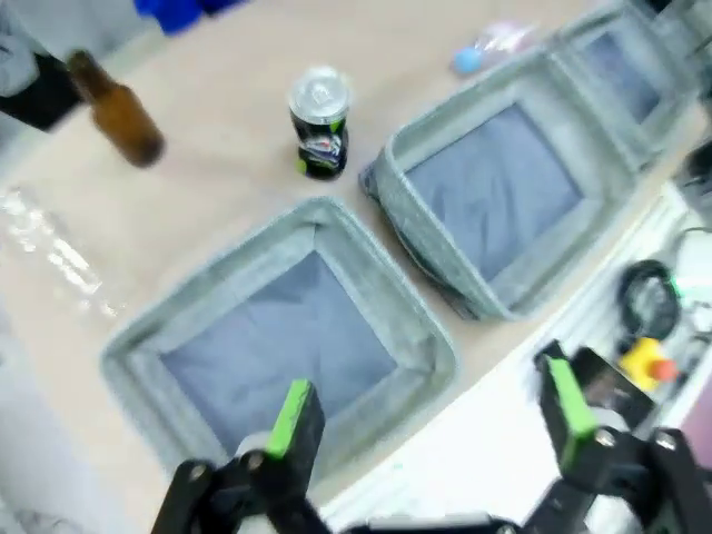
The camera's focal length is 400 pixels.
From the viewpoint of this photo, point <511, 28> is 51.7 cm away.
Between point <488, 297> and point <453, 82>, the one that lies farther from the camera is point <453, 82>.
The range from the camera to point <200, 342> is 39.9 cm.
